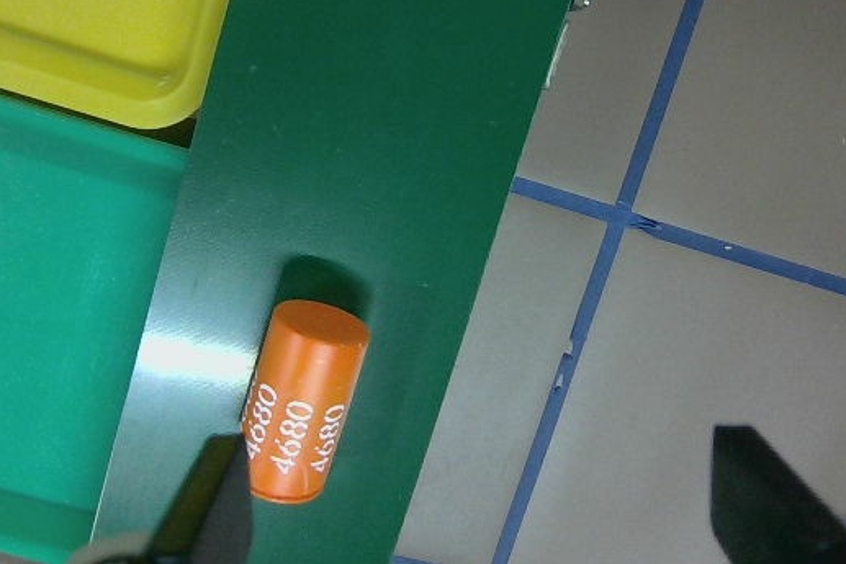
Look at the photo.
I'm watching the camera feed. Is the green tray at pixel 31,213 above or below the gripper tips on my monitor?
Above.
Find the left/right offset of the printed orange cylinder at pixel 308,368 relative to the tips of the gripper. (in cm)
6.1 centimetres left.
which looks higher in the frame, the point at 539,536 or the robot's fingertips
The robot's fingertips.
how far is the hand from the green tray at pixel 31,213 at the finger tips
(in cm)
34.5 centimetres.
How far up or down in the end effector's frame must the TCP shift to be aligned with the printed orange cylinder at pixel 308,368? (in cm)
4.8 centimetres down.
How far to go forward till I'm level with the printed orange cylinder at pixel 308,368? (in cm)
17.1 centimetres.
